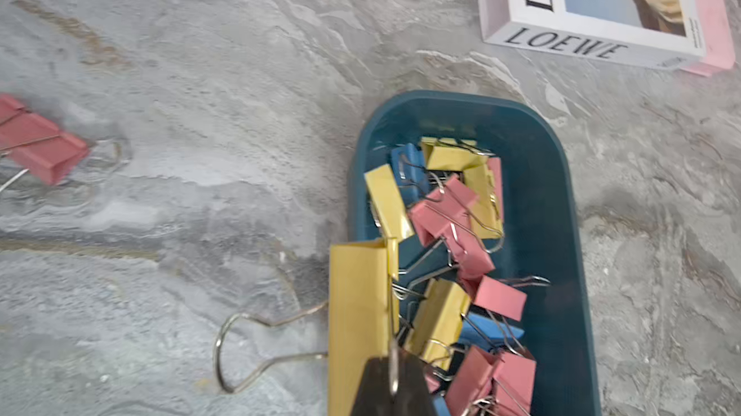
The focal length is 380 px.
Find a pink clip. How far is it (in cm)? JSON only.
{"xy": [1, 122], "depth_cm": 20.1}
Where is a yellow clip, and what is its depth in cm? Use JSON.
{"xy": [362, 291], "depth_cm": 11.6}
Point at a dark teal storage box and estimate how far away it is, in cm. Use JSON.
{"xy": [542, 249], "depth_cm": 28.6}
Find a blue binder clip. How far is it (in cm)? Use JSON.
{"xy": [407, 157], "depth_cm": 28.9}
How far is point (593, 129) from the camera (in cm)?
38.6
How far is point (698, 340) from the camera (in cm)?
38.6
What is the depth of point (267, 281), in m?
0.25
